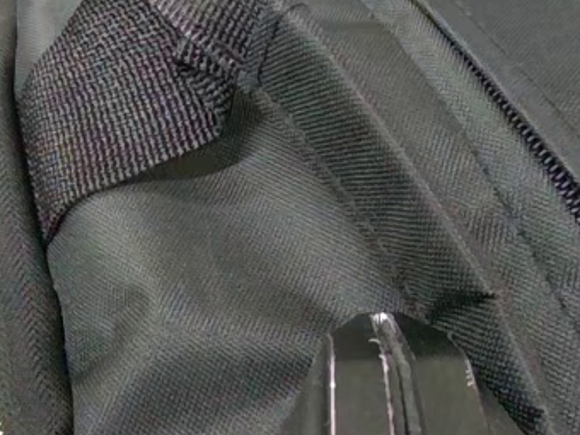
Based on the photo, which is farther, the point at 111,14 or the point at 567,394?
the point at 111,14

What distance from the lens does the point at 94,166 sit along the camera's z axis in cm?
12.4

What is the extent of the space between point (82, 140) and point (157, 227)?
25mm

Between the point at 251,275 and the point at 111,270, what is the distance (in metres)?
0.024

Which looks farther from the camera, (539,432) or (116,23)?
(116,23)

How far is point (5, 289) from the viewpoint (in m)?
0.116

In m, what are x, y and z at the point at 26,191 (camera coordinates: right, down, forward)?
(-0.050, -0.005, 0.130)

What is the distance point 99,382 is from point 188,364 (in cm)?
1.6

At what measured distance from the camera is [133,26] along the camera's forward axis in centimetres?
12.9

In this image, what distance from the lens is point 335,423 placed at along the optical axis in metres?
0.066

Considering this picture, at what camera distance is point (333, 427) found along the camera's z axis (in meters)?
0.066

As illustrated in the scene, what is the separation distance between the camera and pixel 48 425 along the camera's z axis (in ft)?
0.329

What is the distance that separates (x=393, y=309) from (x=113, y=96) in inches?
2.61

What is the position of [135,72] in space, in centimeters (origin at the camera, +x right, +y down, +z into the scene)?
(-2.8, -2.6, 12.7)

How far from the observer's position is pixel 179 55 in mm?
123

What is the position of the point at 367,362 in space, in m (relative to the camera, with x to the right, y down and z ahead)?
(0.009, 0.016, 0.074)

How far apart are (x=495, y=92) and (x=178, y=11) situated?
58 mm

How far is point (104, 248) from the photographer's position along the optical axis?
4.57 inches

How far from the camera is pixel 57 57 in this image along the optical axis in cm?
13.7

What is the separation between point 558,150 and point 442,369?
47 millimetres

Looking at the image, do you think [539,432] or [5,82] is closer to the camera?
[539,432]
